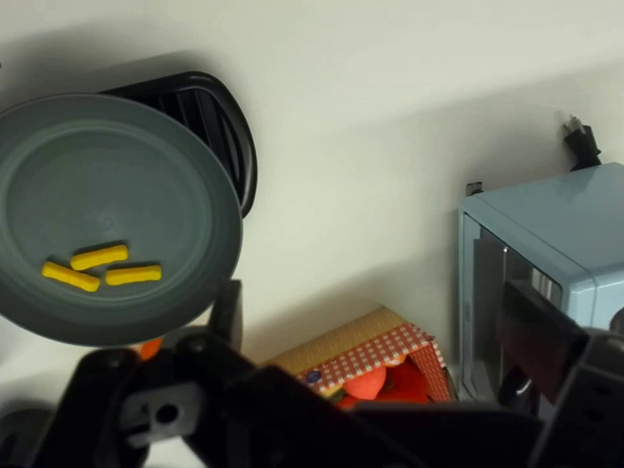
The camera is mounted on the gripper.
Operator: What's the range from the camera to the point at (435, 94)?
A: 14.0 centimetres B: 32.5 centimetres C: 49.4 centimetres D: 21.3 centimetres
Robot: C
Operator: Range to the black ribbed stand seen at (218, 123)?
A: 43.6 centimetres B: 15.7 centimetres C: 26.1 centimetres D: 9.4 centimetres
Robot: A
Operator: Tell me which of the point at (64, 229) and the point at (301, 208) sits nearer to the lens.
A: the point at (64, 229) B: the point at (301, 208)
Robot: A
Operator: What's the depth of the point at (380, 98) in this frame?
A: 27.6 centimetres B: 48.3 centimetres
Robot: B
